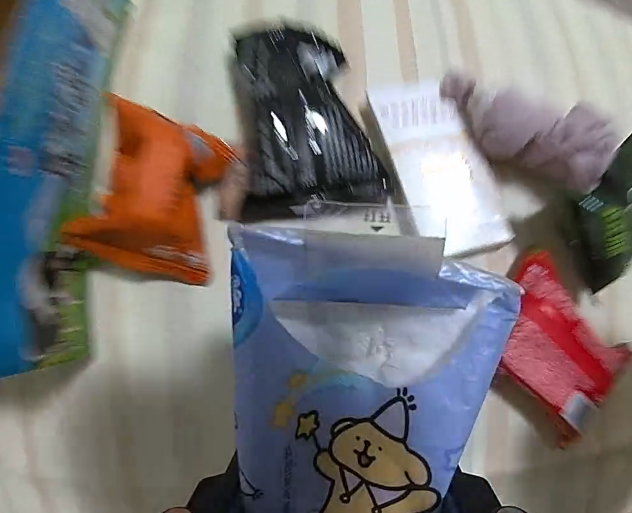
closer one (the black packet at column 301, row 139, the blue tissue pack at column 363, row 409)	blue tissue pack
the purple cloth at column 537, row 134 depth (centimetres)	21
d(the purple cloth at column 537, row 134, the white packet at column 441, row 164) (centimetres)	7
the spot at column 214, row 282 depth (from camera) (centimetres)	23
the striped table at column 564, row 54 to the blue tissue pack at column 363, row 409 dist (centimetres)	36
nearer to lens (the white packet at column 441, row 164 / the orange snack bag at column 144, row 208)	orange snack bag
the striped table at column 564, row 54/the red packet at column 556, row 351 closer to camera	red packet
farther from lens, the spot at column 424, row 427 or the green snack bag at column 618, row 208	green snack bag at column 618, row 208
